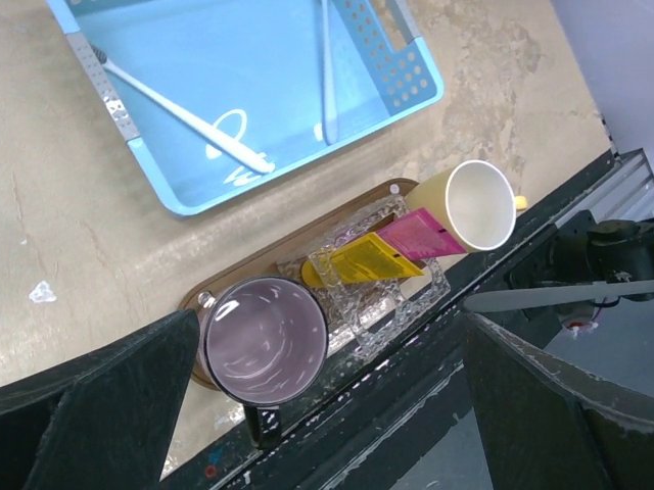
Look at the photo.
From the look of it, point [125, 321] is 37.3 centimeters from the camera.
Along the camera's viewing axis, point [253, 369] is 37.1 centimeters out.
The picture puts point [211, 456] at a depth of 39.3 centimeters.
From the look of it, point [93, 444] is 8.9 centimeters from the camera.
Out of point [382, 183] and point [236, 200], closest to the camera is point [236, 200].
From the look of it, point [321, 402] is 43.6 centimeters from the camera.
